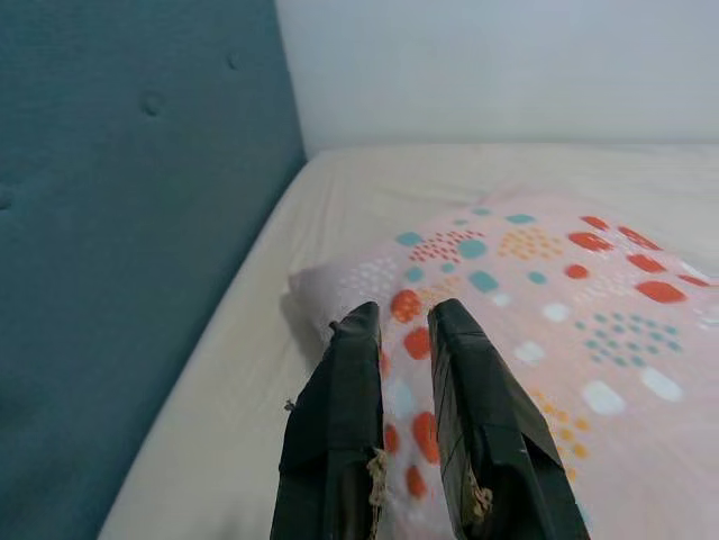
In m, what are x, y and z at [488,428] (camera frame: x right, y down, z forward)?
(0.019, 0.024, 0.067)

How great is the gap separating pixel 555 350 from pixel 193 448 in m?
0.371

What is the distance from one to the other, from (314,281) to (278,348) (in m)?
0.116

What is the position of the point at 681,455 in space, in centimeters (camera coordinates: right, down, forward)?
(17.2, 10.2, 24.4)

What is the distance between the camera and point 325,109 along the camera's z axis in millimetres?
913

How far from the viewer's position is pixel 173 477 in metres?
0.452

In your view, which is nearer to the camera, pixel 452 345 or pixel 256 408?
pixel 452 345

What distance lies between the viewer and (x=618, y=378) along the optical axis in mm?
283

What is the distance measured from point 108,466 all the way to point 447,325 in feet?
1.657

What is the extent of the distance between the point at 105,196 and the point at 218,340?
223mm

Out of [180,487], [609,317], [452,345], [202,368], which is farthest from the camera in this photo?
[202,368]

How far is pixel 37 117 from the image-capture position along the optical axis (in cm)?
38.8

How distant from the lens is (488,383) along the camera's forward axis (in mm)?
74

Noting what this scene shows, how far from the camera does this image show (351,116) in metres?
0.910

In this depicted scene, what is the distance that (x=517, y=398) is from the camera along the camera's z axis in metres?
0.073

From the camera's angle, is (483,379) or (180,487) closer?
(483,379)

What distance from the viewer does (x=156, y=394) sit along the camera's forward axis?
21.11 inches

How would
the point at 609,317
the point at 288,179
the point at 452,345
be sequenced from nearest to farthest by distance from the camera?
the point at 452,345, the point at 609,317, the point at 288,179

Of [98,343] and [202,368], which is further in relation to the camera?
[202,368]

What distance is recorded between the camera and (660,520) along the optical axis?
0.747 feet

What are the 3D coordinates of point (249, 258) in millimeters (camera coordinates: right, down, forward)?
(-171, -10, 717)

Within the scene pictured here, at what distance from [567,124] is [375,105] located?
0.362 m
